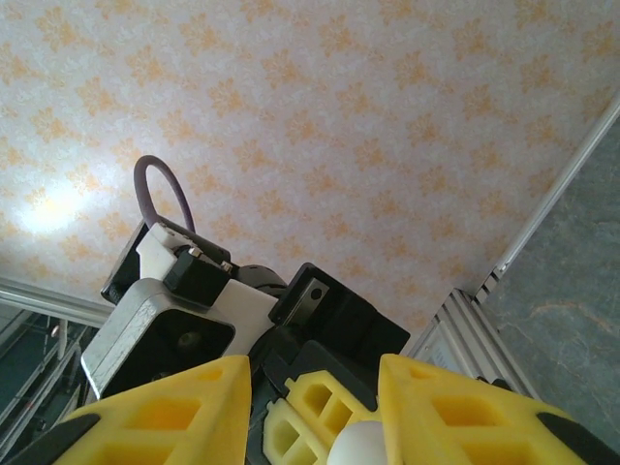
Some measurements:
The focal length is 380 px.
Operator: Is it the spot at (141, 118) or the spot at (109, 353) that's farther from the camera?
Robot: The spot at (141, 118)
Operator: What's the distance between the spot at (118, 382) and the spot at (179, 271) (cm)? Round it.
Robot: Approximately 4 cm
Operator: Could you figure out which of the spot at (179, 271) and the spot at (586, 158) is farther away?
Robot: The spot at (586, 158)
Operator: Please determine whether the spot at (281, 199) is closer to the camera than the spot at (118, 382). Return a boolean.
Robot: False
Operator: Report the point-to-point distance between the spot at (414, 210) and the spot at (281, 199). Report lengths in cm. Round it.
Robot: Approximately 24 cm
Operator: Depth estimate for the spot at (414, 210), please. Report lengths in cm. Round it.
Robot: Approximately 68 cm
Operator: Say how far the spot at (141, 118) is from the spot at (109, 353). Report lengths in cm. Round it.
Robot: Approximately 55 cm
